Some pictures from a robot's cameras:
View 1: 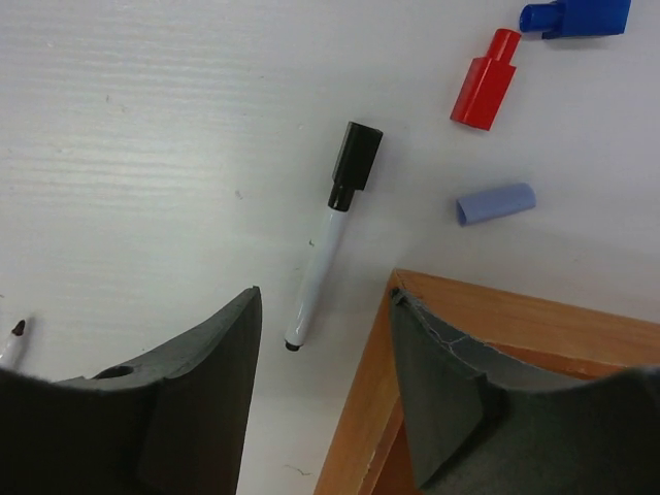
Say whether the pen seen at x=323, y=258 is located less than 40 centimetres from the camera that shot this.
Yes.
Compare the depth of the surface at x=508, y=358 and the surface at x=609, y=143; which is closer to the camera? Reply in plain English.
The closer one is the surface at x=508, y=358.
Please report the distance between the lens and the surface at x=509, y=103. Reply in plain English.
I'd say 15.7 centimetres.
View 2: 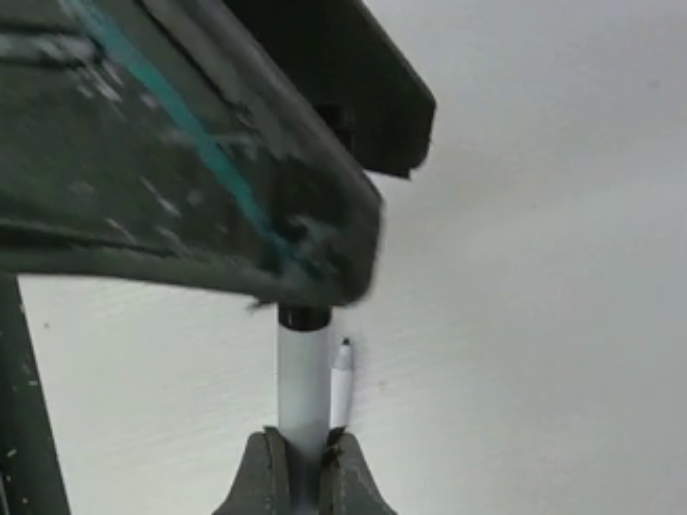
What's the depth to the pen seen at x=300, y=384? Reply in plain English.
Depth: 12.9 centimetres.
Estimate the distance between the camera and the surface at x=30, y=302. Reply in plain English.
That's 36.6 centimetres.
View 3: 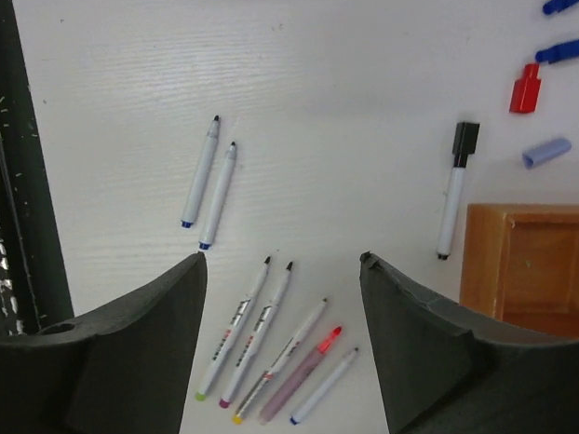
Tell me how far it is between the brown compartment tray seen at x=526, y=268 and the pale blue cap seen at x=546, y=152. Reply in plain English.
I get 9.0 centimetres.
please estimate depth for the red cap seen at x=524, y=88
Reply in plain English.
Estimated at 25.8 centimetres.
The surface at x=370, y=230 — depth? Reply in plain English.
The surface at x=370, y=230 sits about 28.3 centimetres away.
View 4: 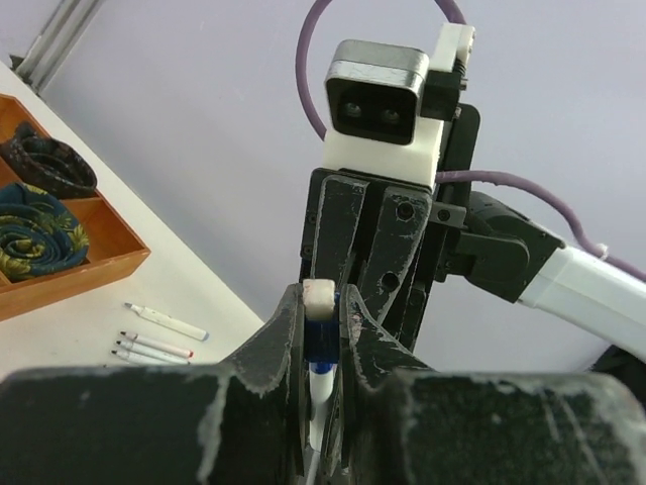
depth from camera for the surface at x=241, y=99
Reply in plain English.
It's 63.7 centimetres away.
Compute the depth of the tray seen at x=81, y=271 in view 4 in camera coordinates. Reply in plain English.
It's roughly 37.6 centimetres from the lens.
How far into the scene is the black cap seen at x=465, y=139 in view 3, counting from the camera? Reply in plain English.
I'd say 26.2 centimetres.
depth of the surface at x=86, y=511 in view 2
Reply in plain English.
It's 34.6 centimetres away.
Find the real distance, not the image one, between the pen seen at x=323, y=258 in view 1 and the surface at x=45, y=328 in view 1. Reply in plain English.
Estimated: 12.9 centimetres.
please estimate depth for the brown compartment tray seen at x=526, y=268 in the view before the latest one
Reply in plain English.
28.3 centimetres from the camera.
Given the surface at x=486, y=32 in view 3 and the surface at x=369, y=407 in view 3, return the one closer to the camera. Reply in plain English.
The closer one is the surface at x=486, y=32 in view 3.
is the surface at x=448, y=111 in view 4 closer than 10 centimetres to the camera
No.
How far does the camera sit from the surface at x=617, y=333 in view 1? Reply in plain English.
Its depth is about 17.9 centimetres.
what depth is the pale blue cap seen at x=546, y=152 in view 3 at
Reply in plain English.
Looks like 26.6 centimetres.
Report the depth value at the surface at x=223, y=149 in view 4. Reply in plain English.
The camera is 66.0 centimetres from the surface at x=223, y=149 in view 4.
